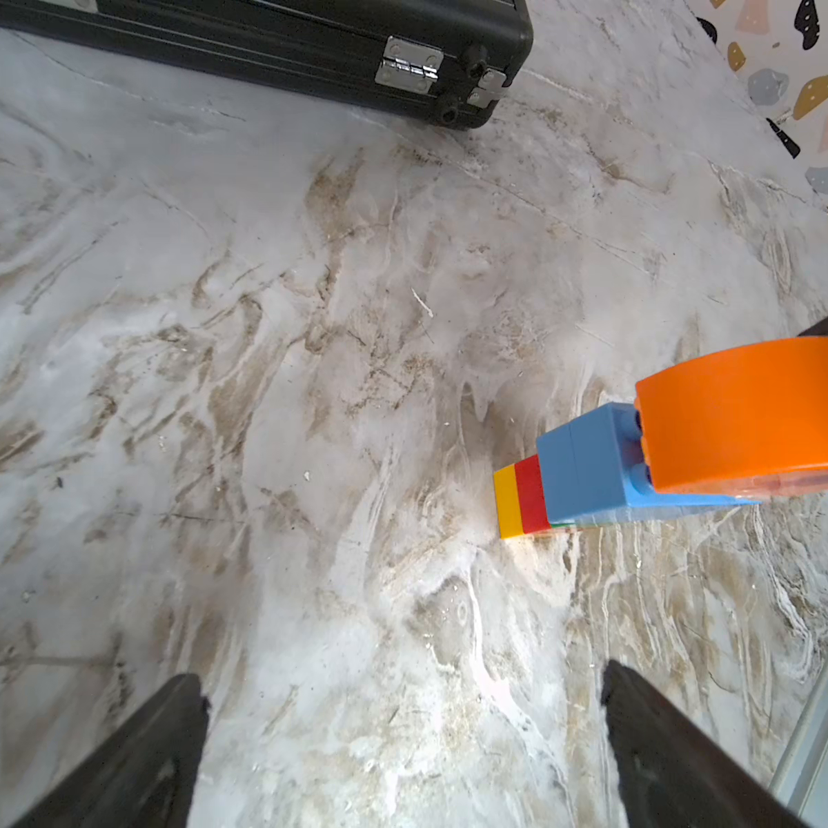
in-plane offset from the tool axis to the black case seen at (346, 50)	Left: 3.0 centimeters, up: 14.3 centimeters
forward gripper travel left to the black case	23.1 centimeters
